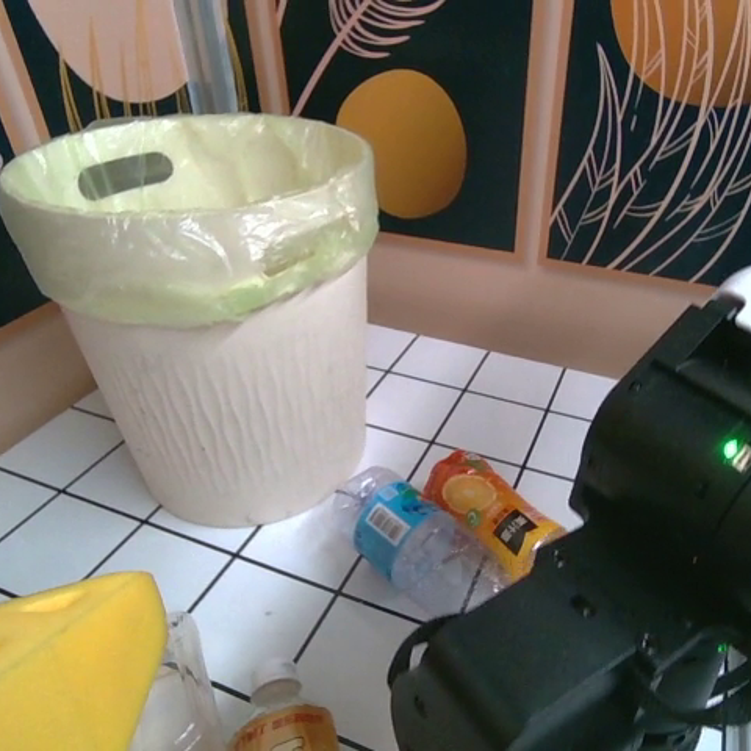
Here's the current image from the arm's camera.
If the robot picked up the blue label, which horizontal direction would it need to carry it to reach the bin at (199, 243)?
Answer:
Left.
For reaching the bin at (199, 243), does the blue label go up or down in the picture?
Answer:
Up.
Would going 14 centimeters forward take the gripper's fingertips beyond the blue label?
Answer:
No.
